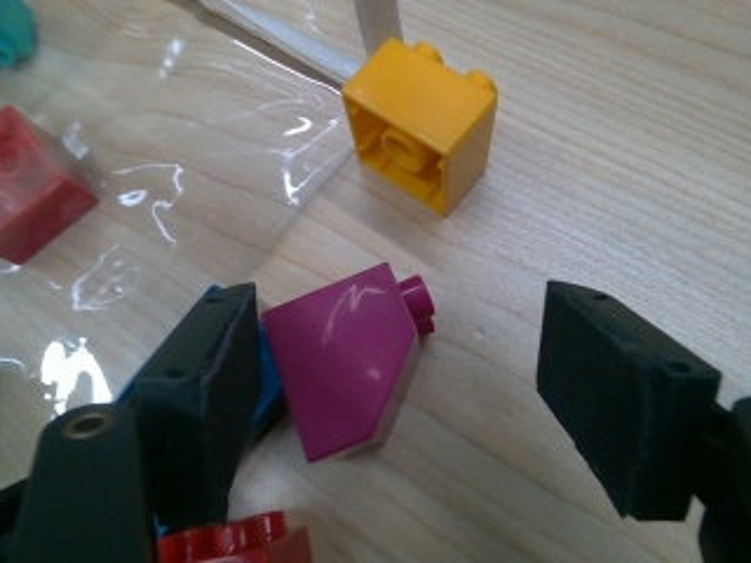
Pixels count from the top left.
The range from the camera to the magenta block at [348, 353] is 10.0 centimetres.
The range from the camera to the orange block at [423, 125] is 11.3 centimetres.
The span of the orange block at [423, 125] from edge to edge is 4.0 centimetres.
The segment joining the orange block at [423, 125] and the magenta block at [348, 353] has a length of 5.3 centimetres.
